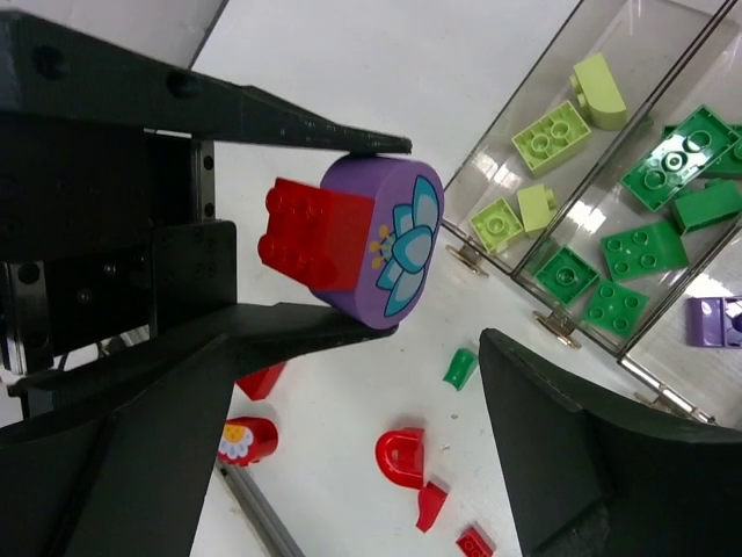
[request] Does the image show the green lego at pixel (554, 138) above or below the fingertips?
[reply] The green lego at pixel (554, 138) appears above the fingertips in the image.
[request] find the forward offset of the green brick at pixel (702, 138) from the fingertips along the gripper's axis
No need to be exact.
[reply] It's 17 cm.
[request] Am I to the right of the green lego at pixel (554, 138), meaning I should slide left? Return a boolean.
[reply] false
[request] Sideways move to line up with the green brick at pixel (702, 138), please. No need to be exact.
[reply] 21 cm to the right to line up with the green brick at pixel (702, 138).
